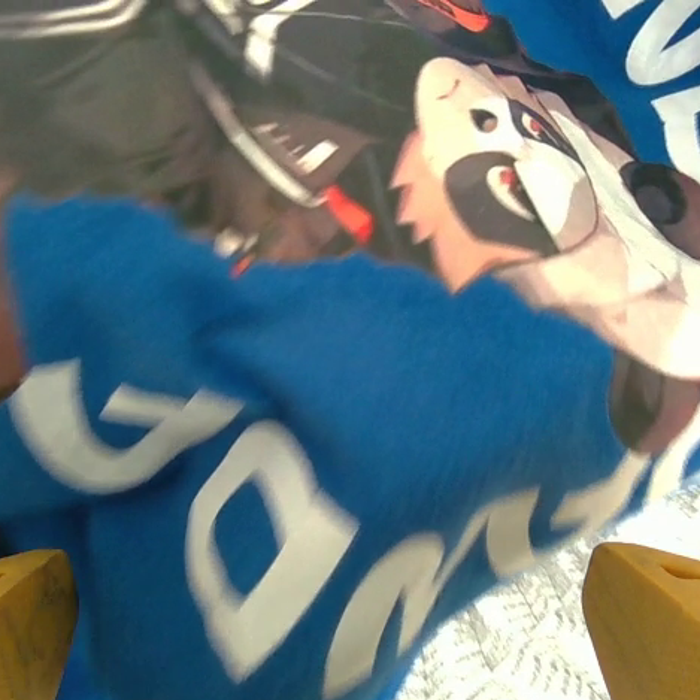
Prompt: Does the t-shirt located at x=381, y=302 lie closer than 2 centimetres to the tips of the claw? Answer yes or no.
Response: No.

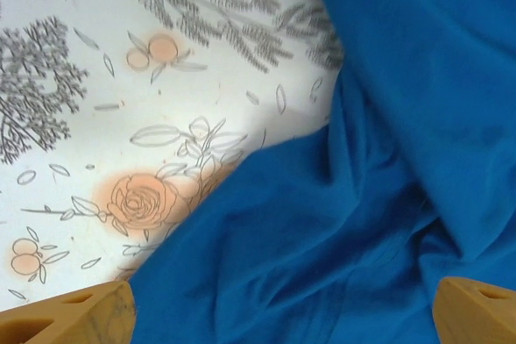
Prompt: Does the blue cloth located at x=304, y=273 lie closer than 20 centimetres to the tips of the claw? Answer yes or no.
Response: Yes.

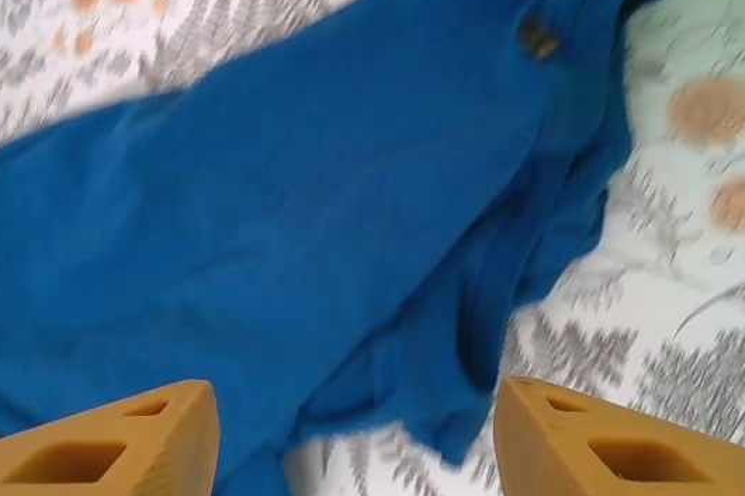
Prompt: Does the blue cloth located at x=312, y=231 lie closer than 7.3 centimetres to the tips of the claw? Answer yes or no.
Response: No.

